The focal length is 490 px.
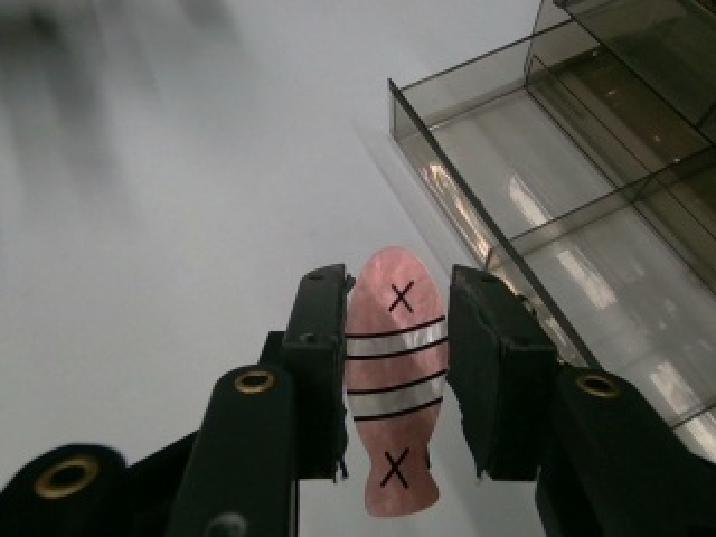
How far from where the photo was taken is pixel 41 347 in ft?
0.59

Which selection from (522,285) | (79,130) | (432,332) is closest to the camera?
(432,332)

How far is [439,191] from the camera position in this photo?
18.9cm

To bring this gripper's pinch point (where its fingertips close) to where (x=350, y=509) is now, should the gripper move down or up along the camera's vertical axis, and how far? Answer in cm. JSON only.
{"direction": "down", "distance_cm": 6.5}

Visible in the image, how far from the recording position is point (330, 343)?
0.242 feet

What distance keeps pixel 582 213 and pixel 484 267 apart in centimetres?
3.9

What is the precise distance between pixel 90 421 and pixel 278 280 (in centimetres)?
8.1

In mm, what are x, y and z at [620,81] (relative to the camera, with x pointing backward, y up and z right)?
(-216, 82, 116)

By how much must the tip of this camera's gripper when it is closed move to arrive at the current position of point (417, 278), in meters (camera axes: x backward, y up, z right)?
(0.020, 0.007, 0.005)

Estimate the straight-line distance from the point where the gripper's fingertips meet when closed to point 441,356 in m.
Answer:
0.03

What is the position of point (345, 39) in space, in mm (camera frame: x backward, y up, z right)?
(-248, 117, -6)

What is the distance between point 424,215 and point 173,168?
0.372 ft

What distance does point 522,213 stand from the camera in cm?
19.0

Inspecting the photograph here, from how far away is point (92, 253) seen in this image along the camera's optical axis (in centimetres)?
19.7

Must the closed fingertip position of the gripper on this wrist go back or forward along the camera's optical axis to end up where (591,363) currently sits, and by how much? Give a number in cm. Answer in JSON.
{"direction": "forward", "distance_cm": 2.2}

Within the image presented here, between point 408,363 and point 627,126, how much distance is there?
17.4 cm

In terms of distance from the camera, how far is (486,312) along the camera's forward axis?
8.2cm

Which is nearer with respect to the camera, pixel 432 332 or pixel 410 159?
pixel 432 332

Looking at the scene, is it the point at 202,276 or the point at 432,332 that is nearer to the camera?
the point at 432,332

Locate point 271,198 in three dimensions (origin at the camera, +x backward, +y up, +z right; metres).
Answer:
(-0.204, 0.030, -0.036)

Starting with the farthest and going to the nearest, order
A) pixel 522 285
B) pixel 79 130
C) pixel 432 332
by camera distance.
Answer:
pixel 79 130 > pixel 522 285 > pixel 432 332

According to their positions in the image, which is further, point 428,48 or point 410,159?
point 428,48

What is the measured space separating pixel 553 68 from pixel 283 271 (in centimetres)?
15.0

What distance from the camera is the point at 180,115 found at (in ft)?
0.76

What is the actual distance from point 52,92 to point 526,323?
0.27m

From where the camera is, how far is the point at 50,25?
271 millimetres

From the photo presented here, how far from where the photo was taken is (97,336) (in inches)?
7.07
